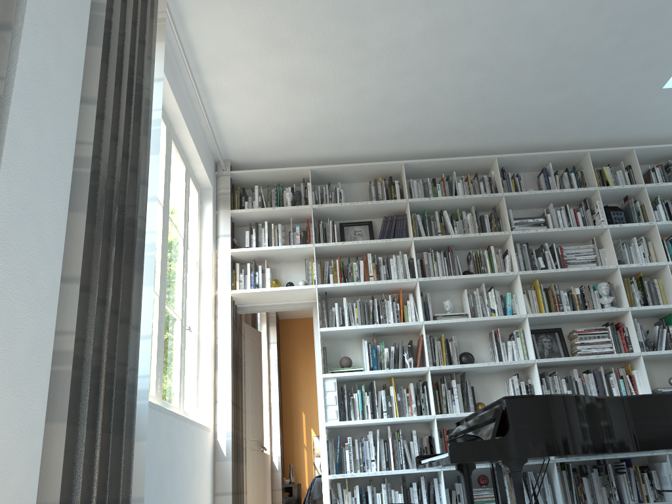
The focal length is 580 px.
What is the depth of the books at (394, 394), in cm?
465.6
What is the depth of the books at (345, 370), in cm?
474.3
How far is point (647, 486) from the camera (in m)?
4.415
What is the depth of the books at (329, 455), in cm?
451.1
